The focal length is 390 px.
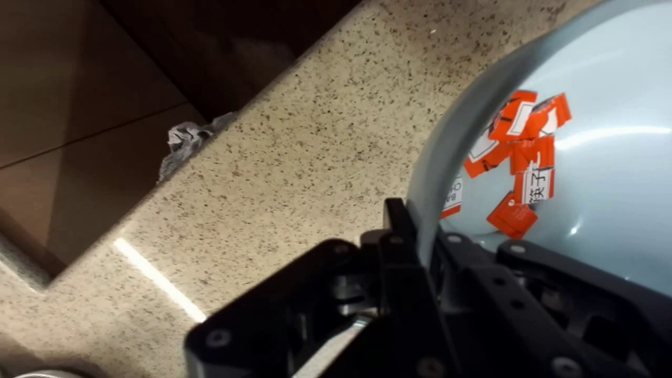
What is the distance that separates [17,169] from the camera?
2.028 feet

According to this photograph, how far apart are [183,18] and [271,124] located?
1.00 metres

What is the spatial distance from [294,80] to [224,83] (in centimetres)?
96.1

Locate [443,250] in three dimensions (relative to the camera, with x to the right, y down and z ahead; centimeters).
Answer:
(3.6, 2.1, 13.2)

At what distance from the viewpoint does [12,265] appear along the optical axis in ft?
1.70

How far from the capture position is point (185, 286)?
0.49m

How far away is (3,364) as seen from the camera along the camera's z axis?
0.58m

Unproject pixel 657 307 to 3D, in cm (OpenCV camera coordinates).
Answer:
(7.9, 2.9, 9.6)

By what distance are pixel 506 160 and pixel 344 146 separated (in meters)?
0.23

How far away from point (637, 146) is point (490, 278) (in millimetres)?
143

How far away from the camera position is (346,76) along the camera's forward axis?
1.227ft

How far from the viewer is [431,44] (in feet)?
1.17

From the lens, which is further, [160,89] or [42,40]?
[160,89]

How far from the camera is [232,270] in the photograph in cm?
47.6

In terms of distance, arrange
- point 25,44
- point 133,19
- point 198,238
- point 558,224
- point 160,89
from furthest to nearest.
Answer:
point 133,19 → point 160,89 → point 25,44 → point 198,238 → point 558,224

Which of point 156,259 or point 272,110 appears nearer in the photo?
point 272,110

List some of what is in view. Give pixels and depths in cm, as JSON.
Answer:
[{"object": "large pale blue bowl", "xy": [608, 210], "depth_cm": 20.1}]

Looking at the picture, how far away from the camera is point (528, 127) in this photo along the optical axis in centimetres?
18.2
